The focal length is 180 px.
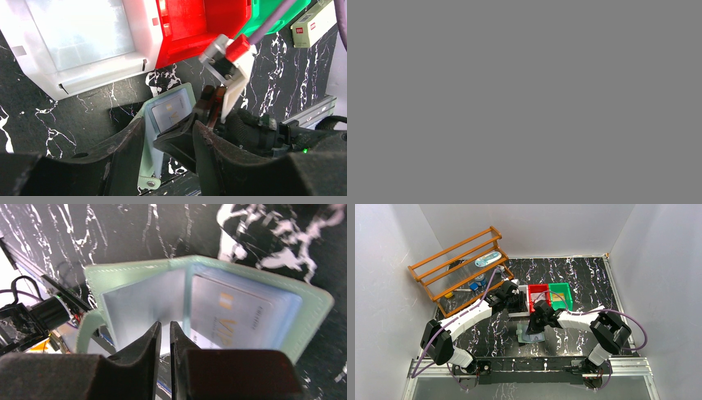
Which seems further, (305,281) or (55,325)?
(55,325)

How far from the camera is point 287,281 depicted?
0.10 metres

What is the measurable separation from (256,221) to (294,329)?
66 millimetres

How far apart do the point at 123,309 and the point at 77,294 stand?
24.5 cm

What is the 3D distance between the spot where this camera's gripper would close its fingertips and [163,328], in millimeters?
9

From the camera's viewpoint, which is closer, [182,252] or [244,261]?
[244,261]

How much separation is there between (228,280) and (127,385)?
86 millimetres

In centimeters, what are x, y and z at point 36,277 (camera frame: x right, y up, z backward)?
(-36.5, 7.1, -46.6)

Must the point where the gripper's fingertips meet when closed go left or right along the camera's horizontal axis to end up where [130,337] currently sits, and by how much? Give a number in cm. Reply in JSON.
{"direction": "left", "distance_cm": 2.8}

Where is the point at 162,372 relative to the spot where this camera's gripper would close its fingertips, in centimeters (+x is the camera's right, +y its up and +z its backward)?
(-1.0, -9.0, -12.7)

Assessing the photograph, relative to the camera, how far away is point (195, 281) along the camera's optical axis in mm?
126

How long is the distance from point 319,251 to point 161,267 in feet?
0.31

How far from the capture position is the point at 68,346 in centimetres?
74.3

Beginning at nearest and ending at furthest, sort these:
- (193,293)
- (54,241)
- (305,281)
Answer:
(305,281) < (193,293) < (54,241)

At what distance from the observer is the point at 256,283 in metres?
0.11

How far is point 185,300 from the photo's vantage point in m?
0.15

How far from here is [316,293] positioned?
0.09 m

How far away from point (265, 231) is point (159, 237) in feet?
0.25

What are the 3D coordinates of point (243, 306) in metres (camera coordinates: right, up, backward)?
(0.043, -0.002, -0.109)

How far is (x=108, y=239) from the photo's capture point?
0.18 metres

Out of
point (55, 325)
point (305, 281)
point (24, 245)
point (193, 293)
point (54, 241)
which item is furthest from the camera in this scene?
point (24, 245)

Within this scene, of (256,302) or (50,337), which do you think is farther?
(50,337)

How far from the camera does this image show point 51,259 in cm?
32.0

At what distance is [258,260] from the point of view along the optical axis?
0.340 ft

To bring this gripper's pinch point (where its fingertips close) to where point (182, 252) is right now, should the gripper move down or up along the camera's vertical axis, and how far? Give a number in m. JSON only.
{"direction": "up", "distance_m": 0.057}

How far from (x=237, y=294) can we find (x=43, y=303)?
1.255 feet

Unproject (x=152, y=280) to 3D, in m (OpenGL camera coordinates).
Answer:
(-0.016, 0.018, -0.132)
